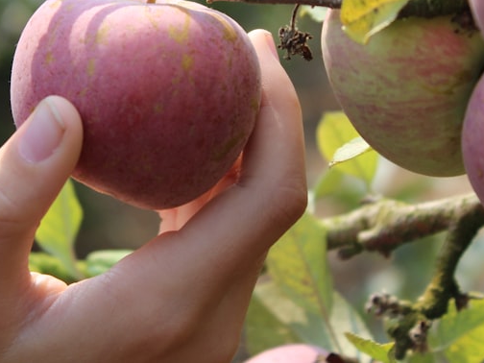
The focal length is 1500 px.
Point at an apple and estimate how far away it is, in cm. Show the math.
Position in the image: (142, 88)
Endpoints: (31, 17), (240, 152)
Size in pixels = √((240 − 31)² + (152 − 17)²) = 249 px
Real size ≈ 7.3 cm
Depth = focal length × real size / size in pixels = 1500 × 7.3 / 249 = 44.0 cm
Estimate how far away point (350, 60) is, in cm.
41.7
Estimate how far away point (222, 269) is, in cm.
45.1
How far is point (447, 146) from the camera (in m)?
0.42
